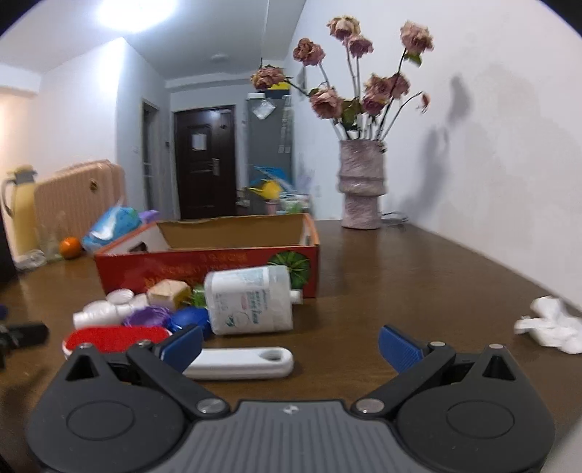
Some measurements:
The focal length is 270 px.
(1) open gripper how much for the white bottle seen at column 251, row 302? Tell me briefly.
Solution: Maybe 0.08m.
